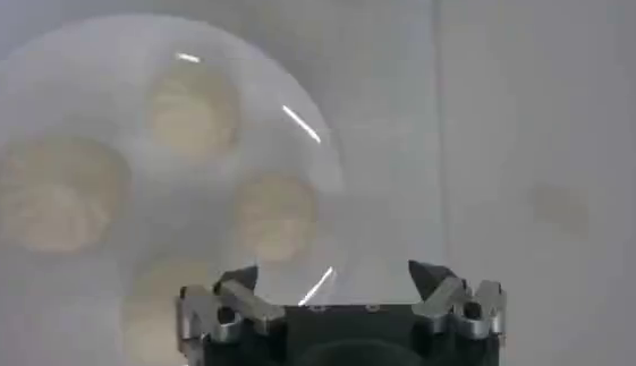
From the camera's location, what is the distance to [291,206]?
371 millimetres

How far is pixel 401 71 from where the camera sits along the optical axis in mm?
491

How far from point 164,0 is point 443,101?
374mm

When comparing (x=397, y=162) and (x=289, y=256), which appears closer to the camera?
(x=289, y=256)

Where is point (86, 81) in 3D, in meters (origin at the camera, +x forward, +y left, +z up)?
(0.285, 0.180, 0.079)

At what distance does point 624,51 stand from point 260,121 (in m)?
0.36

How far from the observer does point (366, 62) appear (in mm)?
461

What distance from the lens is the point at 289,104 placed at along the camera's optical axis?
0.37 metres

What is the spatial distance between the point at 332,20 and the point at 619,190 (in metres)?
0.35

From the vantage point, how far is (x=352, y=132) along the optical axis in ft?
1.42

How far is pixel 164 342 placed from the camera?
0.29m

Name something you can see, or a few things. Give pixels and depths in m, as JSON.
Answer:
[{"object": "baozi", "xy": [276, 214], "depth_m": 0.362}, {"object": "plate", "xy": [124, 73], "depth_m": 0.301}]

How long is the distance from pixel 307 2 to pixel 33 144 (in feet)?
1.02

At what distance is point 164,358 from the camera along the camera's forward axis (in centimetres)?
29.2

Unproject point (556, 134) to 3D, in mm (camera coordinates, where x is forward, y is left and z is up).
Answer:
(395, -257, 53)

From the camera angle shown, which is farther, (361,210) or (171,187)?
(361,210)

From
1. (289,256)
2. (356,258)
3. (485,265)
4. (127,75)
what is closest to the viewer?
(127,75)

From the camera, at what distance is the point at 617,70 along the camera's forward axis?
352 millimetres
